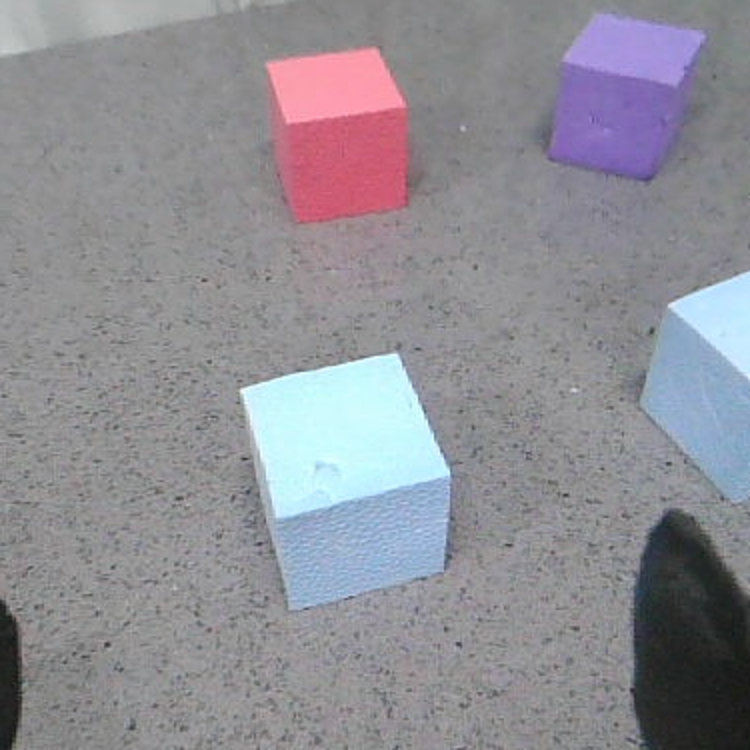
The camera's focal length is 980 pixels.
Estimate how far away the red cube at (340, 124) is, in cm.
49.9
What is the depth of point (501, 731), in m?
0.325
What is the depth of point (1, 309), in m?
0.475
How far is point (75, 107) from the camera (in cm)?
60.0
